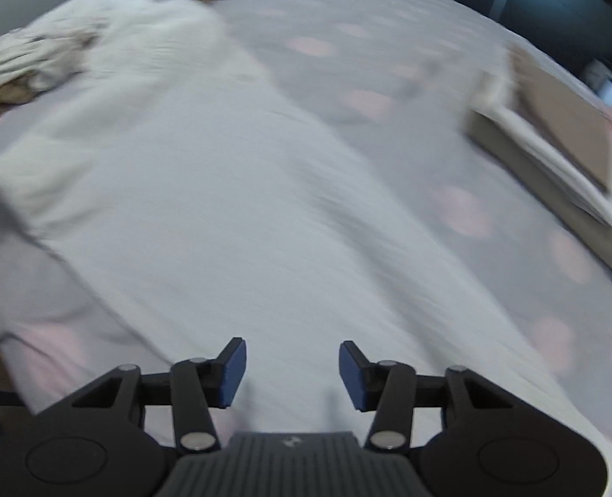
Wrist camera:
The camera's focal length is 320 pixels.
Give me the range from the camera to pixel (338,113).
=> 36.8 cm
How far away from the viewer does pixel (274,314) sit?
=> 23.1 cm
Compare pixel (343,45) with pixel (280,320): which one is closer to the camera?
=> pixel (280,320)
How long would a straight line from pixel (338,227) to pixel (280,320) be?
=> 9.6 cm
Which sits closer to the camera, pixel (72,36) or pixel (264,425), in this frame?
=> pixel (264,425)
